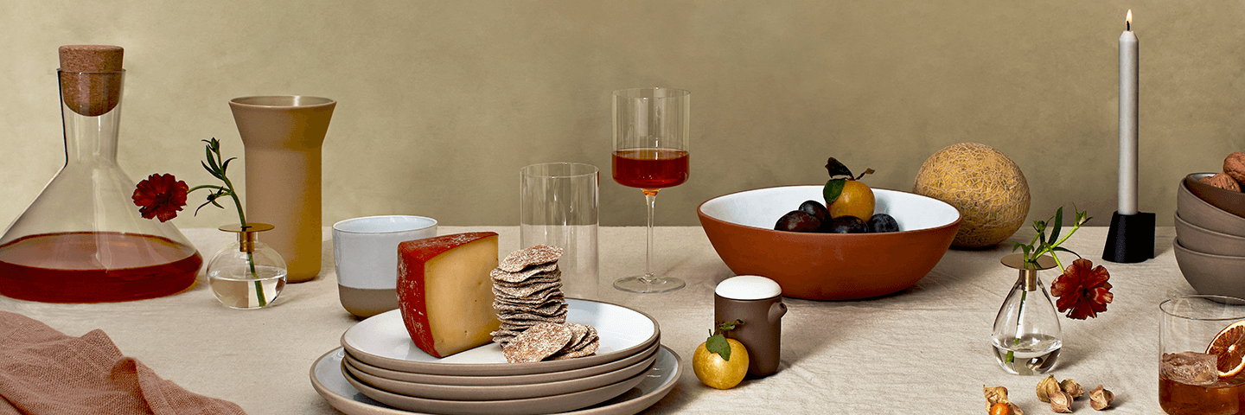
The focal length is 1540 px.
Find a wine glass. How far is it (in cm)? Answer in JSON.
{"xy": [650, 160], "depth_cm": 154.2}
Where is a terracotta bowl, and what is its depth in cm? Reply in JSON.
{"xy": [828, 251], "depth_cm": 144.3}
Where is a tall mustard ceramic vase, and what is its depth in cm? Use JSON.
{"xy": [286, 174], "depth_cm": 154.4}
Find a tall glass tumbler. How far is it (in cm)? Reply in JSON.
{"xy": [563, 220], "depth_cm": 146.6}
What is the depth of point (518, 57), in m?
2.027
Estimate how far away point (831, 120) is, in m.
2.056
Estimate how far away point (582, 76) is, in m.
2.037
